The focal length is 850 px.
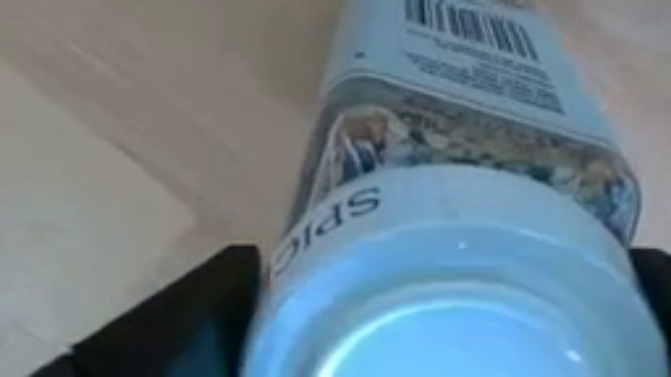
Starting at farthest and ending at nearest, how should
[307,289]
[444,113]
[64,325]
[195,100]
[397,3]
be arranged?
1. [64,325]
2. [195,100]
3. [397,3]
4. [444,113]
5. [307,289]

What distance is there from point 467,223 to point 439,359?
0.56 inches

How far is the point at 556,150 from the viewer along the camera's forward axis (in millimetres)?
104

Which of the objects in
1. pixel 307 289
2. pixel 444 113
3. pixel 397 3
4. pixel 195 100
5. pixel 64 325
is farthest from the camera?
pixel 64 325

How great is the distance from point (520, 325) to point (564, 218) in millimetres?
12

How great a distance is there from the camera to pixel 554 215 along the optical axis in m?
0.08

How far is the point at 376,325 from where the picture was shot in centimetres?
8.2

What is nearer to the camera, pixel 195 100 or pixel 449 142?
pixel 449 142

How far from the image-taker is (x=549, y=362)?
0.275 feet

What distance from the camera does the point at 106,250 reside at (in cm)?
21.0

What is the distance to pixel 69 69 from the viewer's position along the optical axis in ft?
0.62

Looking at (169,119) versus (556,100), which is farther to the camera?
(169,119)

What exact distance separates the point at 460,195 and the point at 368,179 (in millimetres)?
12

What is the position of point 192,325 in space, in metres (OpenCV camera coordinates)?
(-0.013, 0.013, 0.082)

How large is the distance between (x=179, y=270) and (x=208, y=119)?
0.04 meters

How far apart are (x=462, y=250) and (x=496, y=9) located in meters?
0.09

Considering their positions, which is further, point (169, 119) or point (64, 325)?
point (64, 325)

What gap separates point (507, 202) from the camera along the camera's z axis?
0.274 ft

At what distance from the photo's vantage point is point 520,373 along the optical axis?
0.08 metres

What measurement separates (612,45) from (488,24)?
0.04m

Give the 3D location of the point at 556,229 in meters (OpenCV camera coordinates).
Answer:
(0.022, 0.004, 0.082)

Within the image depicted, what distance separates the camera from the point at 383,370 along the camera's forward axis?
85 millimetres

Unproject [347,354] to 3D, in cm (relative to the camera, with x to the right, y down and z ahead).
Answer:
(0.1, 1.6, 8.4)
